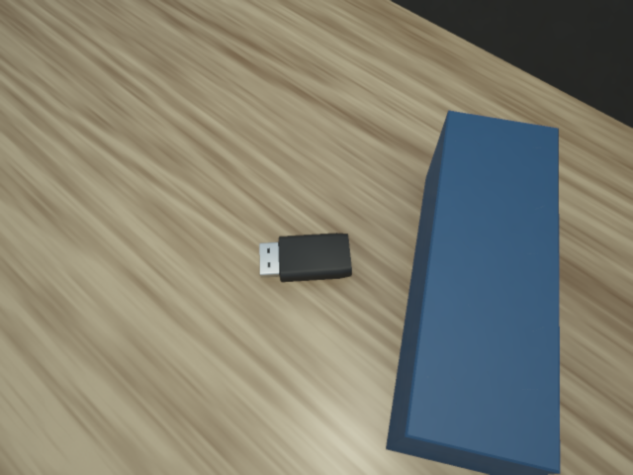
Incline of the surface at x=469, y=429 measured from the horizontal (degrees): 0
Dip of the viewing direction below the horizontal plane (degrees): 62
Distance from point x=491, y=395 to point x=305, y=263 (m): 0.111
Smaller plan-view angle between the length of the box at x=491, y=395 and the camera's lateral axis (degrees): 77
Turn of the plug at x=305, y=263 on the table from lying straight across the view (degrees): 4
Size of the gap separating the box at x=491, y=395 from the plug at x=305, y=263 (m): 0.030
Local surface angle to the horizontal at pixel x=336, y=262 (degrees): 1
